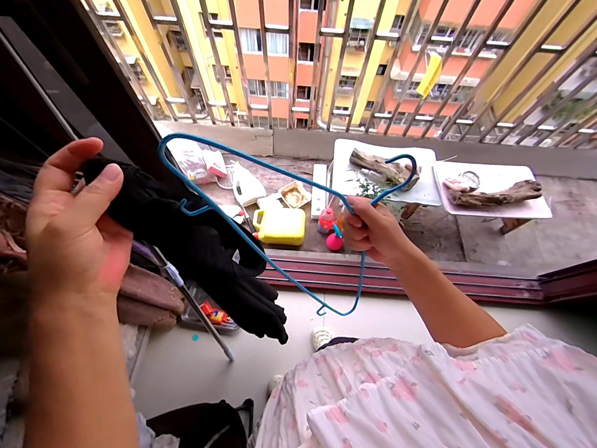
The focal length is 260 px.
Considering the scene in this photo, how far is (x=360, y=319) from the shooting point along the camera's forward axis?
155.7 cm

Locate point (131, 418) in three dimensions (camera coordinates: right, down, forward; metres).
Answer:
(-0.153, 0.179, 0.238)

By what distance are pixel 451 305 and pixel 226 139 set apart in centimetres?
173.0

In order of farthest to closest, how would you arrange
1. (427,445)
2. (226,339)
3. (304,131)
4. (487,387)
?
(304,131) → (226,339) → (487,387) → (427,445)

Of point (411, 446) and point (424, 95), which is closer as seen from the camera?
point (411, 446)

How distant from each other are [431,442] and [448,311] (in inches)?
8.23

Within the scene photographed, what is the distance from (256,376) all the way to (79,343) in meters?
1.19

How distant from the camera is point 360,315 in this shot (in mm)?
1550

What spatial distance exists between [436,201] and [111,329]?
58.13 inches

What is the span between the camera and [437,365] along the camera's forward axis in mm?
228

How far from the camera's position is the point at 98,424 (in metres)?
0.21

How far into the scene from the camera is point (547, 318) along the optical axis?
1411mm

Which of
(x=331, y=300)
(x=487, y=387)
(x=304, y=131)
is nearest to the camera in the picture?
(x=487, y=387)

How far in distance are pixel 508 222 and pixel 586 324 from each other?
0.69 metres

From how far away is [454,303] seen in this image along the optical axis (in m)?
0.36

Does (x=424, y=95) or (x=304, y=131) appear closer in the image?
(x=424, y=95)

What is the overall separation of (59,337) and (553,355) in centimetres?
38.5

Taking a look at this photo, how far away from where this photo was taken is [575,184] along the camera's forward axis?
5.750ft

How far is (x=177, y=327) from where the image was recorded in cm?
121.3

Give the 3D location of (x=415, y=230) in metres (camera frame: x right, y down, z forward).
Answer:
(0.685, 0.036, 1.506)

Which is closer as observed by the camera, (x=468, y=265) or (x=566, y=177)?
(x=468, y=265)

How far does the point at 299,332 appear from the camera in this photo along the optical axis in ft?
4.22

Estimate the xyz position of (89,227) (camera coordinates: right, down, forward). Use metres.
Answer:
(-0.158, 0.003, 0.195)
